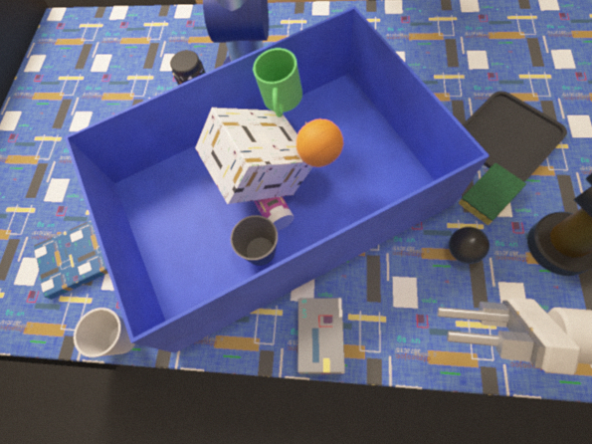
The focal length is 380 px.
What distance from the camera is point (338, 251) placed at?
64.1 centimetres

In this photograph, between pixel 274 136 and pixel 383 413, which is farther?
pixel 383 413

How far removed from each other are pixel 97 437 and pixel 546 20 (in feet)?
6.317

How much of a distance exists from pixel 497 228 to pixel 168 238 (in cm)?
64.2

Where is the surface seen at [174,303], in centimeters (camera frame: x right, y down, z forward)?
(-22.8, 15.2, 71.2)

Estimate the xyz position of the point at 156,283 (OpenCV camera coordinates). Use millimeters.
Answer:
(-269, 118, 730)

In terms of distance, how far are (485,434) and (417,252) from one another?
1.012m

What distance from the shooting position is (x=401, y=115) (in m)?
0.777

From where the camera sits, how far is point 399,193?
771mm

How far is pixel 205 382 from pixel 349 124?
1137mm

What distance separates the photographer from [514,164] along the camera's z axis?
77.9 centimetres

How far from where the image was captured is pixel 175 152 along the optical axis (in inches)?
33.10

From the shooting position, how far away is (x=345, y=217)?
0.758 metres

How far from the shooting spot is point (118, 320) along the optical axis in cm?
62.0

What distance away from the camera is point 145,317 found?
0.611m

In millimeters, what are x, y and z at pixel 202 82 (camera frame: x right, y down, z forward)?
(-177, -264, 719)

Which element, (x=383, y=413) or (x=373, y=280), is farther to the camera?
(x=383, y=413)

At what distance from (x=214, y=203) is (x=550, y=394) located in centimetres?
68.0

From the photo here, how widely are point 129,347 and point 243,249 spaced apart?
0.873 ft

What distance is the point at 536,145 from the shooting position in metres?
0.793
